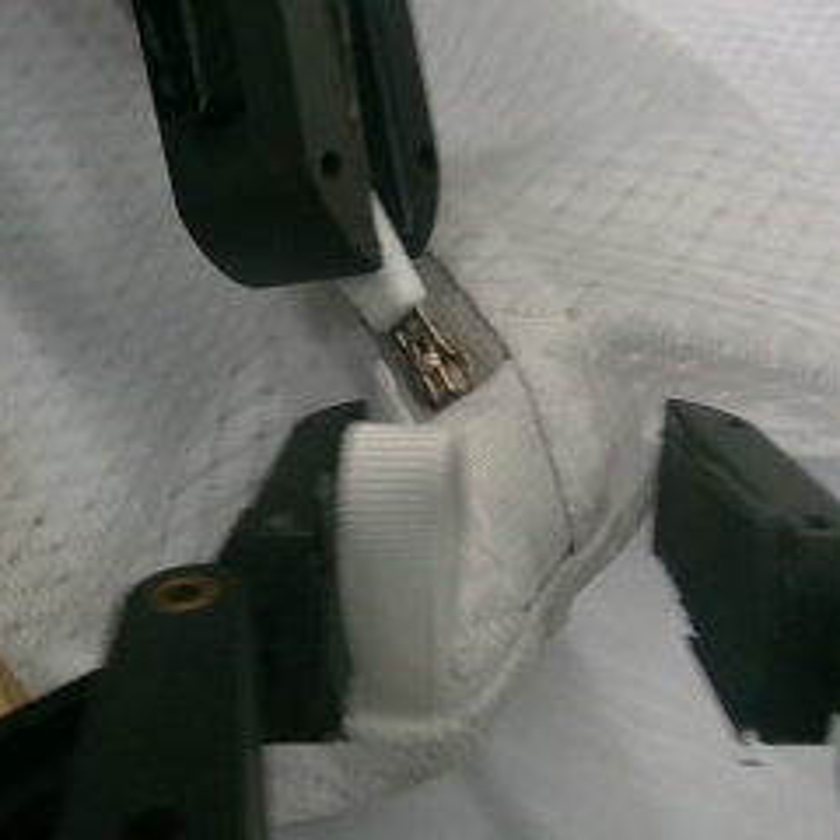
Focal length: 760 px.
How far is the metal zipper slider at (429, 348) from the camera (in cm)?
13.2
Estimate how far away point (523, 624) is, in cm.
11.6
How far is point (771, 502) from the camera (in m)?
0.077
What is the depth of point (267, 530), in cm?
7.4
